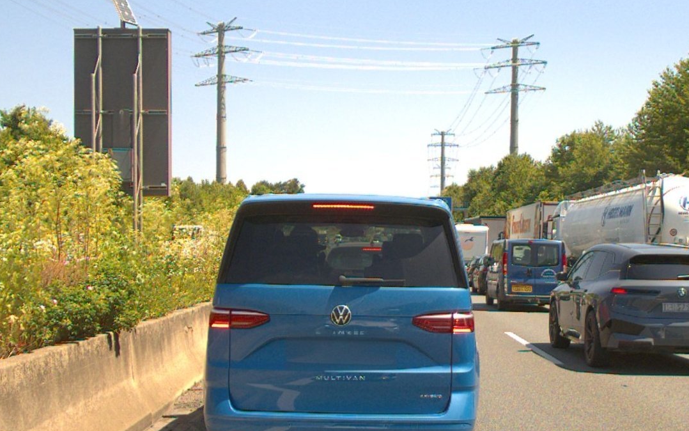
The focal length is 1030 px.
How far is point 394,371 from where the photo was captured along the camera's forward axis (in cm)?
662

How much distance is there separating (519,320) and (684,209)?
7.24 metres

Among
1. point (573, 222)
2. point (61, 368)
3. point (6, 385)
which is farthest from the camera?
point (573, 222)

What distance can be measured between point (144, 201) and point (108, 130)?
1.04m

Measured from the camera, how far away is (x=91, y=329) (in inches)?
331

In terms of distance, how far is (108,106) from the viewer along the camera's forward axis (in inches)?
540

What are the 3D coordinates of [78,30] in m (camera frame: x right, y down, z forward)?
(-3.48, -2.30, 13.75)

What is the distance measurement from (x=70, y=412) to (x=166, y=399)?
2637mm

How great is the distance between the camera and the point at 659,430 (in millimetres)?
8928

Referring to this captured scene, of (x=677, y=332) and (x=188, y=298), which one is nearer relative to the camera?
(x=188, y=298)

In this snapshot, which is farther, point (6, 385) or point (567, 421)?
point (567, 421)

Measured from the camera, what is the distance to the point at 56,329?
7.77 metres

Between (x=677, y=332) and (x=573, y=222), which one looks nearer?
(x=677, y=332)

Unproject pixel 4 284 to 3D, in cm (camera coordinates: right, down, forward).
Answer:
(-237, 46, 728)

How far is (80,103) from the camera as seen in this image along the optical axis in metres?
13.7

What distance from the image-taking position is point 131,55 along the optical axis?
13707 millimetres

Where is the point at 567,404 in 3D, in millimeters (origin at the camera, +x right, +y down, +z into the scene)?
(2285, 1843, 10419)

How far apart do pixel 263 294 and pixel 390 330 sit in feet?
2.78

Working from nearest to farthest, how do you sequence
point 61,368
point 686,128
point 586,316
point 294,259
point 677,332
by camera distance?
point 294,259
point 61,368
point 677,332
point 586,316
point 686,128

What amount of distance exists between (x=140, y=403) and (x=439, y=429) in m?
3.53

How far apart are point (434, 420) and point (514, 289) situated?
22.0m

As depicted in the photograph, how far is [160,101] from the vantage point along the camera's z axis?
539 inches

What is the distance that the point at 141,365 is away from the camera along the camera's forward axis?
31.4 feet
